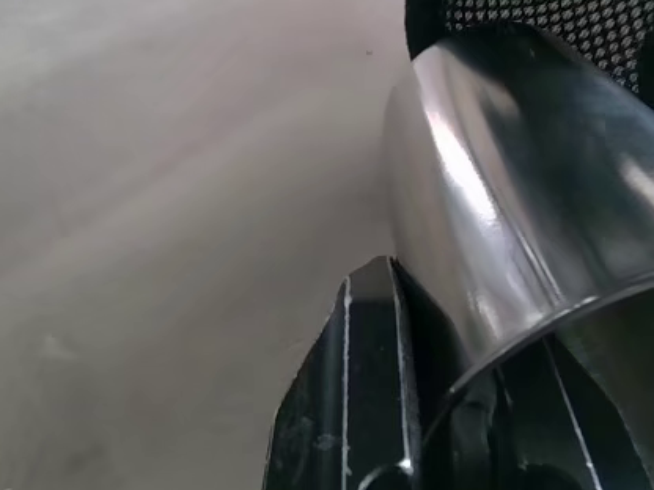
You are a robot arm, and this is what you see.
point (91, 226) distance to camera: 164 mm
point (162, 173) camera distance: 172 mm
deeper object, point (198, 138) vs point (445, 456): point (198, 138)
